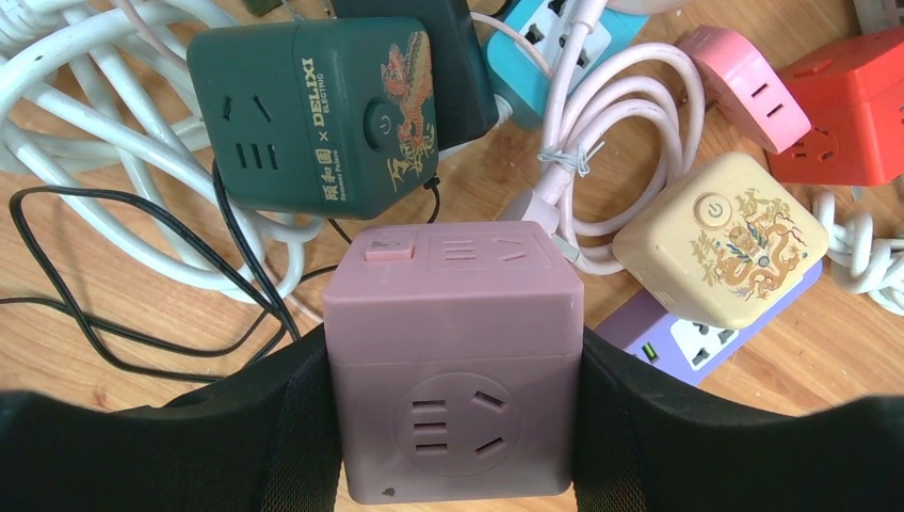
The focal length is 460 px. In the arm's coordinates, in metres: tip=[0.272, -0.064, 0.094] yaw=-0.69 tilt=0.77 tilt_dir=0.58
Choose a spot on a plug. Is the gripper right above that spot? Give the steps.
Plug: pixel (453, 298)
Spot straight below the gripper: (457, 318)
Gap right in the image ~ -0.014 m
Gap up in the image ~ 0.018 m
Image right, in the arm's axes = (cos(yaw), sin(yaw)) = (cos(-0.69), sin(-0.69)) = (0.771, -0.637)
Image up, in the arm's axes = (-sin(yaw), cos(yaw)) = (0.637, 0.771)
Move = gap right * image right + gap up * image up = -0.014 * (0.771, -0.637) + 0.018 * (0.637, 0.771) = (0.001, 0.023) m
New position = tip + move = (0.272, -0.064) + (0.001, 0.023) = (0.273, -0.041) m
Distance to move = sqrt(0.001**2 + 0.023**2) = 0.023 m
Lined up (within 0.02 m)? 0.023 >= 0.02, so no
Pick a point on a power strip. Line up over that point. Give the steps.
Power strip: pixel (685, 347)
Spot straight below the gripper: (457, 318)
Gap right in the image ~ 0.140 m
Gap up in the image ~ -0.039 m
Image right, in the arm's axes = (cos(yaw), sin(yaw)) = (cos(-0.69), sin(-0.69)) = (0.771, -0.637)
Image up, in the arm's axes = (-sin(yaw), cos(yaw)) = (0.637, 0.771)
Move = gap right * image right + gap up * image up = 0.140 * (0.771, -0.637) + (-0.039) * (0.637, 0.771) = (0.083, -0.119) m
New position = tip + move = (0.272, -0.064) + (0.083, -0.119) = (0.355, -0.183) m
Distance to move = sqrt(0.083**2 + (-0.119)**2) = 0.145 m
Lined up before the move (within 0.02 m)? 0.145 >= 0.02, so no
